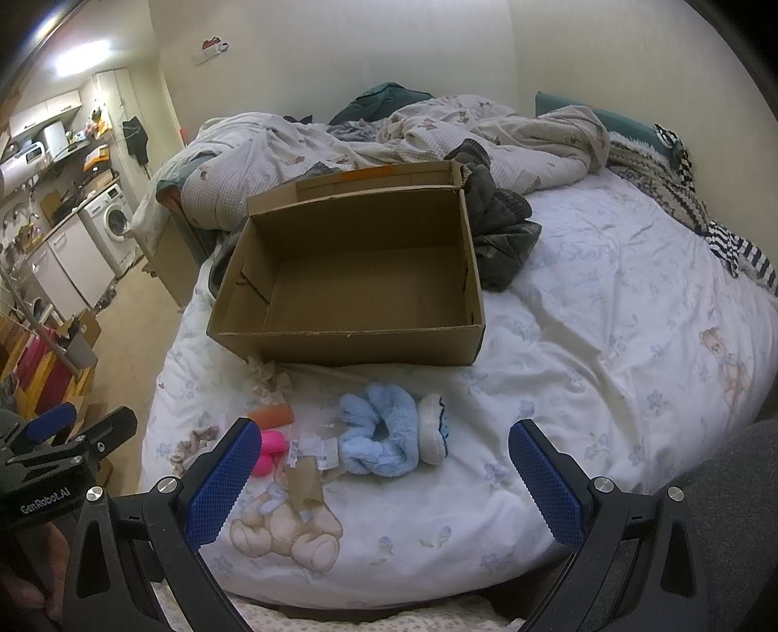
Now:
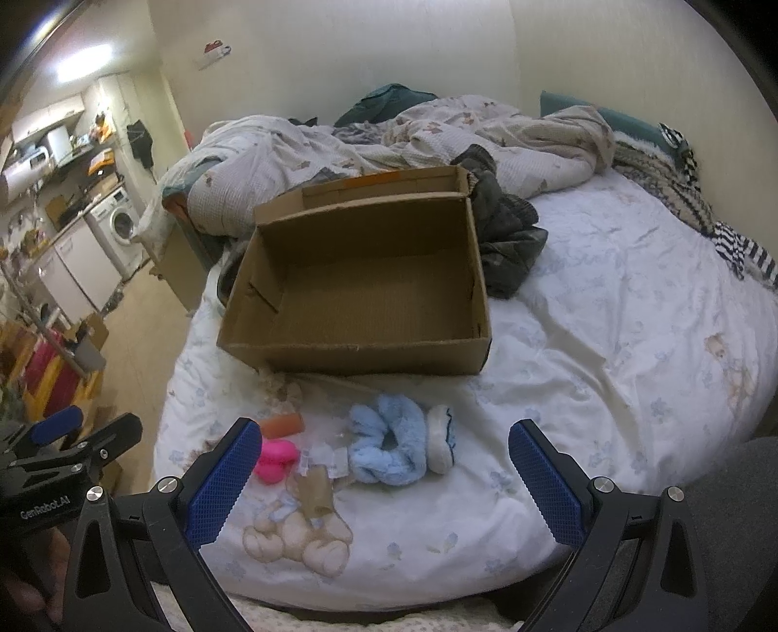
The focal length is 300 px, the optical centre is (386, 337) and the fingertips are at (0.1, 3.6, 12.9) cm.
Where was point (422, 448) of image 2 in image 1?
[414, 438]
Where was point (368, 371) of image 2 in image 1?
[360, 361]
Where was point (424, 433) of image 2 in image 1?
[416, 423]
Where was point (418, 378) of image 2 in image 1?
[411, 368]
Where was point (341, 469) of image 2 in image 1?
[331, 461]
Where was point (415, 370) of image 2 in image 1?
[407, 360]
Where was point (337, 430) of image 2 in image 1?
[327, 421]
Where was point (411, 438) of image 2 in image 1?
[403, 428]
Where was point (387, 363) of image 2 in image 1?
[378, 352]
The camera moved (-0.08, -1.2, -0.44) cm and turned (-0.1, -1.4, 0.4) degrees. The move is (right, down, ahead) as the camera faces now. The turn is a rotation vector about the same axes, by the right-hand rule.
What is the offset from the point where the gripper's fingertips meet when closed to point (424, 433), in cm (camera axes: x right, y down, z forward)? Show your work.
Match in image 1: (416, 423)
Lens distortion: too large to triangulate
Estimated depth ≈ 25.0 cm
Right of the camera ≈ 3.3 cm
Down from the camera ≈ 8.4 cm
Offset = (right, down, depth) - fingertips = (3.3, 8.4, 25.0) - (0.1, 3.6, 12.9) = (3.2, 4.8, 12.1) cm
Would the fingertips close on that exact spot? no
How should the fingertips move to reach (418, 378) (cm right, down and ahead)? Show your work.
Match in image 1: (411, 368)
Lens distortion: small
With the camera's turn undone = (411, 368) rotated by (0.1, 1.4, -0.4) degrees = (419, 367)
Parallax in y = 367 - 378 = -11 px
Pixels from centre = 367 - 337 = 30 px
Depth = (focal length * move down - pixels from centre * move ahead) / parallax = (300 * (-1.2) - 30 * (-0.44)) / (-11) = (-360 - (-13.2)) / (-11) = -346.8 / (-11) = 31.5 cm
Right of the camera = (x - centre x) * depth / focal length = (418 - 386) * 31.5 / 300 = 3.4 cm
Down from the camera = (y - centre y) * depth / focal length = (378 - 337) * 31.5 / 300 = 4.3 cm
Offset = (right, down, depth) - fingertips = (3.4, 4.3, 31.5) - (0.1, 3.6, 12.9) = (3.3, 0.7, 18.6) cm
Would the fingertips close on that exact spot? no
